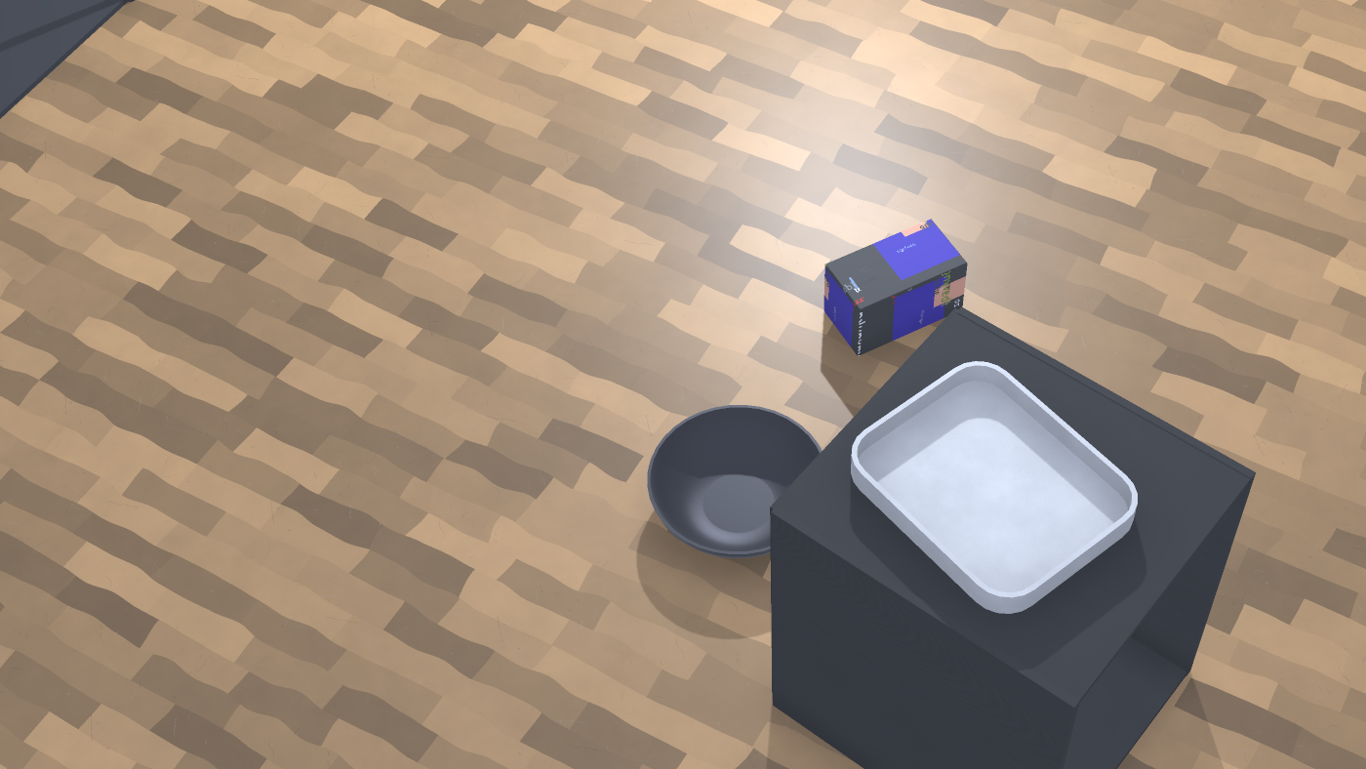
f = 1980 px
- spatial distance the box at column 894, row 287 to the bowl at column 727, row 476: 0.25 m
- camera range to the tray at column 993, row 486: 1.51 m
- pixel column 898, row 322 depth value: 1.97 m
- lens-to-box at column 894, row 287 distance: 1.94 m
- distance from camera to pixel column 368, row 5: 2.33 m
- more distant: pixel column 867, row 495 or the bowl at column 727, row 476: The bowl at column 727, row 476
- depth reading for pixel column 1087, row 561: 1.46 m
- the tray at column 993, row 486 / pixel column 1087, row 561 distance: 0.09 m
